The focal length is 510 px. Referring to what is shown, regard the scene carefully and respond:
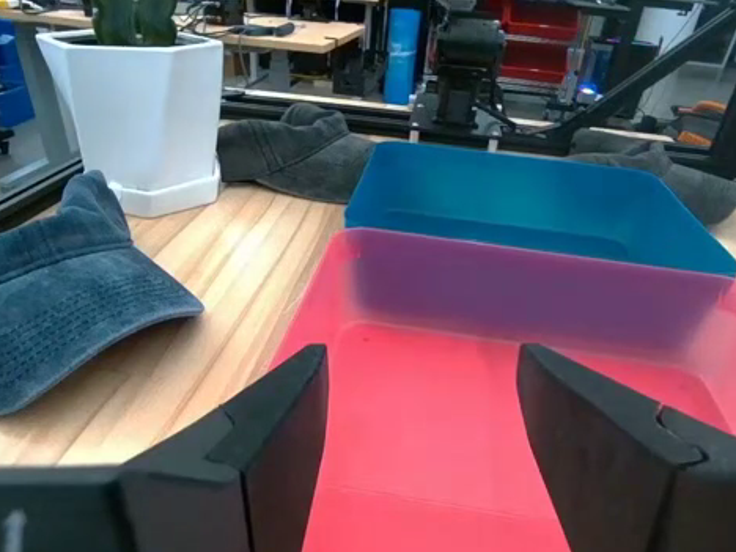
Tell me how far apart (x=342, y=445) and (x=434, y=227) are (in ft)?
0.88

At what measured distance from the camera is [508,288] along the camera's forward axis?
324mm

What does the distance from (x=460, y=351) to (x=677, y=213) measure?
21.8 cm

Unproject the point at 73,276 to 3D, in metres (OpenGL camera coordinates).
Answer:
(-0.172, 0.000, -0.299)

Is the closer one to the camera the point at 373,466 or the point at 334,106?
the point at 373,466

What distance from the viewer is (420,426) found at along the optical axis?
281mm

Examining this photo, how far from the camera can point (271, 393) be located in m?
0.08

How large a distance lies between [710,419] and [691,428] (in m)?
0.29

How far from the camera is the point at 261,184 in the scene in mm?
560

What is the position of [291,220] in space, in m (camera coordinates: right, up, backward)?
(-0.073, 0.052, -0.490)

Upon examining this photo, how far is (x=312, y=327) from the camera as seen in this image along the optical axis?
0.943 feet

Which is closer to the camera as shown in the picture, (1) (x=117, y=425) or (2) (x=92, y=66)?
(1) (x=117, y=425)

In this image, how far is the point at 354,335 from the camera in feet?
1.13

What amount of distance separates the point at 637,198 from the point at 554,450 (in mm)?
437

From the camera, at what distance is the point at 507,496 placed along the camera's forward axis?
0.808ft

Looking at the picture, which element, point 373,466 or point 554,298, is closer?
point 373,466

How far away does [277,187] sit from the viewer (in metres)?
0.55

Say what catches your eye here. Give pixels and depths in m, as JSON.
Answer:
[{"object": "blue cap", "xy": [14, 315], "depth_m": 0.277}, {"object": "red bin", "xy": [504, 386], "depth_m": 0.312}]
